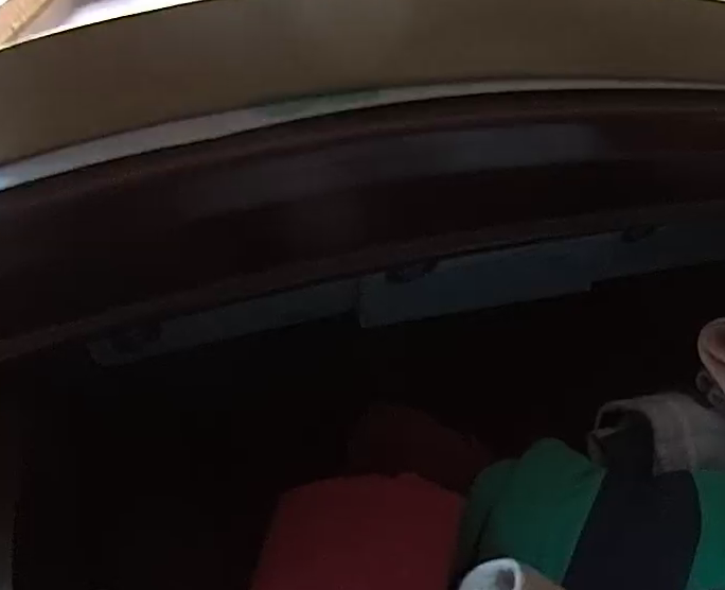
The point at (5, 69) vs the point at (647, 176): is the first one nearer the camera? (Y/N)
Y
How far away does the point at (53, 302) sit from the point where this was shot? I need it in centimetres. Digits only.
13.6
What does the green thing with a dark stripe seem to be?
something soft, like cloth
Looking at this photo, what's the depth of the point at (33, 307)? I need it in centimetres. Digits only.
13.5
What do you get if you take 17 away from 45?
28
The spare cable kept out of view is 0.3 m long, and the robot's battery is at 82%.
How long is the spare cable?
The spare cable is 0.3 m long.
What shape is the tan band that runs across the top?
a gentle curve
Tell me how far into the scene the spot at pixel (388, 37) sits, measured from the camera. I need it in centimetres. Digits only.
13.1
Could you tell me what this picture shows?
It shows a dim, dark space beneath a tan and dark brown edge, with red, green and other coloured items near the bottom.
